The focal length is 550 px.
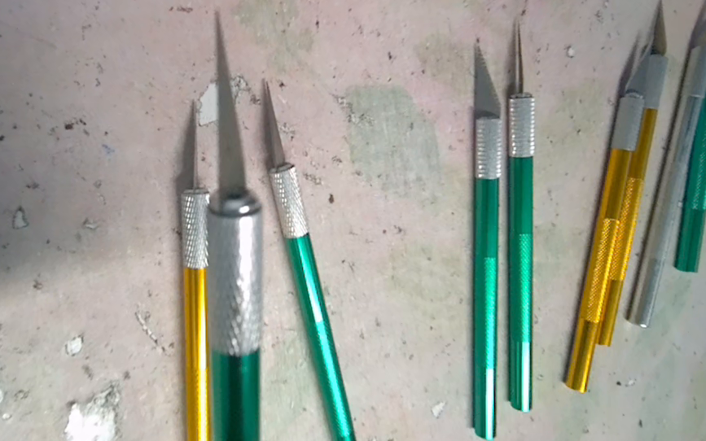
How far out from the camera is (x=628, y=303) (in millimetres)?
271

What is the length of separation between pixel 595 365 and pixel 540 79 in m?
0.121

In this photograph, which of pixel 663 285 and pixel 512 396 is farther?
pixel 663 285

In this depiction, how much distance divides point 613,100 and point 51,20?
212 millimetres

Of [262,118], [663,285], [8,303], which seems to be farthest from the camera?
[663,285]

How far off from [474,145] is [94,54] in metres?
0.132

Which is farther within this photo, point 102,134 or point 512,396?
point 512,396

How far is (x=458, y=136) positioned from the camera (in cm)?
20.0

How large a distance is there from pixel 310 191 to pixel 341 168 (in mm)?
12

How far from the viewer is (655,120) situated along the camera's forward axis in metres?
0.247

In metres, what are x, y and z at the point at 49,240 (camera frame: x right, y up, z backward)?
(-0.077, -0.005, -0.127)

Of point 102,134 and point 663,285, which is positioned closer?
point 102,134

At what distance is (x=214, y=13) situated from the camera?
5.56 inches

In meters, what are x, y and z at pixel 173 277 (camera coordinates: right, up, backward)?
(-0.051, -0.015, -0.149)

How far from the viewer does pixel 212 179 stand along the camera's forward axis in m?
0.150

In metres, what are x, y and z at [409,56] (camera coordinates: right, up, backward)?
(0.016, 0.050, -0.181)

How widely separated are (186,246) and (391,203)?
7.2 cm

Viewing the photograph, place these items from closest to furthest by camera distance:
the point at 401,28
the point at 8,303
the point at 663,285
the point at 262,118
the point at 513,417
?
the point at 8,303
the point at 262,118
the point at 401,28
the point at 513,417
the point at 663,285

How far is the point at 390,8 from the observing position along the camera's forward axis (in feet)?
0.570

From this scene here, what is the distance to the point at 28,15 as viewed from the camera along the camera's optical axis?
0.376 ft

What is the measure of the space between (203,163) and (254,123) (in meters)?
0.018

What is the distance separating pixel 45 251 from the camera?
12.7 centimetres

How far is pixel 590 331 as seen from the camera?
249 millimetres
